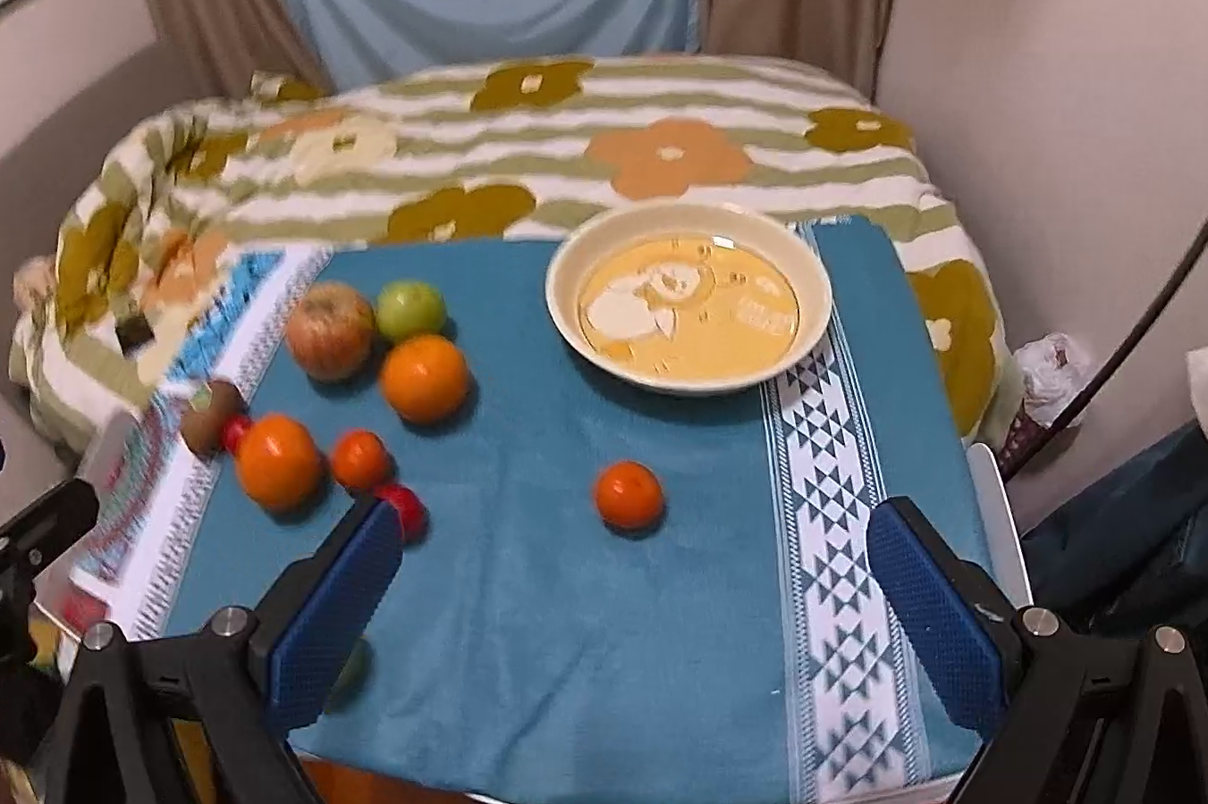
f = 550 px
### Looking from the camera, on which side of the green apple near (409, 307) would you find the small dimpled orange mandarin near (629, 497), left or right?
Right

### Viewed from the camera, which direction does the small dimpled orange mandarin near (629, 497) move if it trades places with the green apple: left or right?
Left

